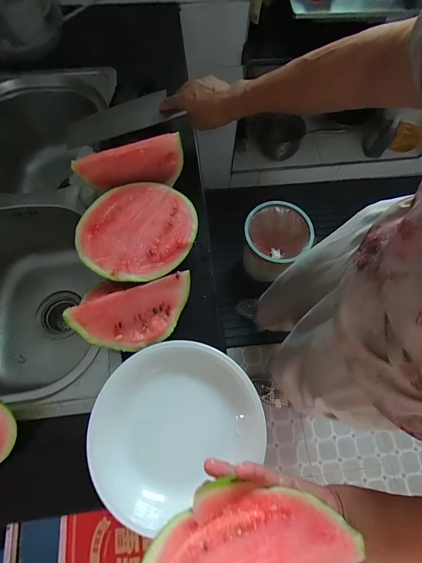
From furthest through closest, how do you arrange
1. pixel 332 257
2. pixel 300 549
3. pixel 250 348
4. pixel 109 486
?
pixel 250 348
pixel 332 257
pixel 109 486
pixel 300 549

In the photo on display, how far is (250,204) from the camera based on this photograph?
1523mm

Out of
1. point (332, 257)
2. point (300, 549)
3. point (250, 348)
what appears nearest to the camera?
point (300, 549)

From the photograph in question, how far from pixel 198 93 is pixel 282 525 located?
563 mm

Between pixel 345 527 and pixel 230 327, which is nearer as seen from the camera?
pixel 345 527

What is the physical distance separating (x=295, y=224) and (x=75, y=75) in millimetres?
836

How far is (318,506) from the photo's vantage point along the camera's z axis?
275 mm

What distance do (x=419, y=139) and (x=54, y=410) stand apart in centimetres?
177.5

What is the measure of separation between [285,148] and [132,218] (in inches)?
45.13

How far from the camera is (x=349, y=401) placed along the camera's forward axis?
1.328 ft

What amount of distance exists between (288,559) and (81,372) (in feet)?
1.124

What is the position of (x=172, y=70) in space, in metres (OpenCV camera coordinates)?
(-0.143, -0.774, 1.075)

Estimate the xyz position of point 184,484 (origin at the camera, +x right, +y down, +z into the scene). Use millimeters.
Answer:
(-34, 265, 383)

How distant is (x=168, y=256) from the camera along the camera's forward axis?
0.429 m

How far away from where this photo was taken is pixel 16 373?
0.602 meters

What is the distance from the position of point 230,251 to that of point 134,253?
1008 millimetres

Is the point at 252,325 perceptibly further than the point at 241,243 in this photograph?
No

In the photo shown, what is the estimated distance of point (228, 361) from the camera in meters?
0.423

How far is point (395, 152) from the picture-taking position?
1414mm

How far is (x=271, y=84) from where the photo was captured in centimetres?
41.3

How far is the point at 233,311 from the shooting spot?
1.248 m

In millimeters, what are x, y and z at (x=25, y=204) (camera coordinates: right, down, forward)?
(-339, -142, 535)

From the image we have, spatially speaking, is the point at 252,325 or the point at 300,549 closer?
the point at 300,549
